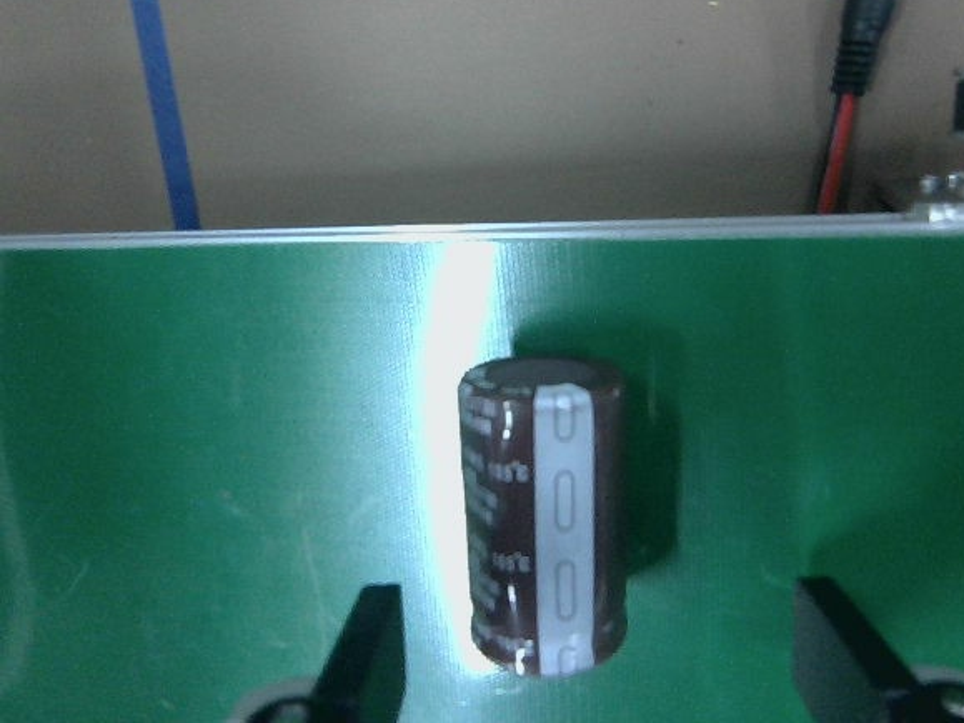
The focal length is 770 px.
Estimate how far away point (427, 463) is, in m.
0.167
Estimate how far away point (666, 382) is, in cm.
14.8
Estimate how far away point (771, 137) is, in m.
0.197
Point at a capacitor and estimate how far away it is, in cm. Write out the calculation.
Pixel: (538, 418)
Edges: (539, 358), (546, 674)
Size in pixels = √((546 - 539)² + (674 - 358)²) = 316 px
Physical size ≈ 5.7 cm
Distance = focal length × physical size / size in pixels = 770 × 5.7 / 316 = 13.9 cm
